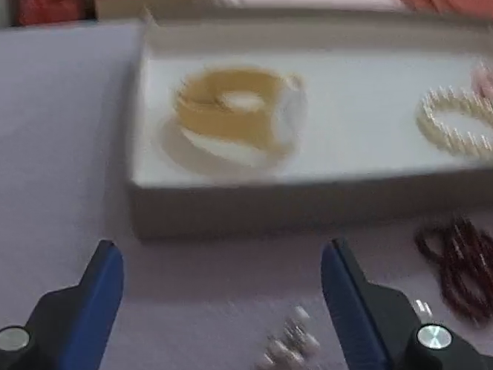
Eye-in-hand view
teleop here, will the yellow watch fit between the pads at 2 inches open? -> no
